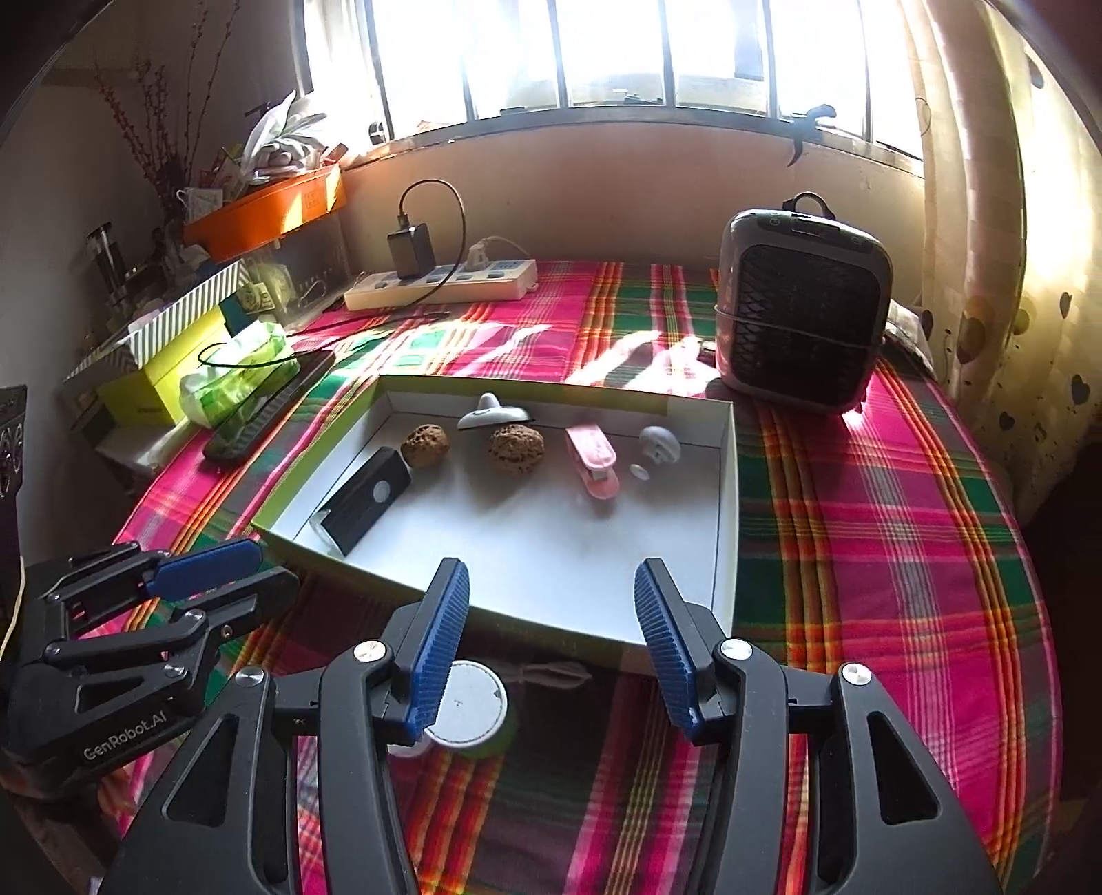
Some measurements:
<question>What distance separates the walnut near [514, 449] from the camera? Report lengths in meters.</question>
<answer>0.228 m</answer>
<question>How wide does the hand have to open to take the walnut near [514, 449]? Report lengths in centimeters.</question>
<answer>3.1 cm</answer>
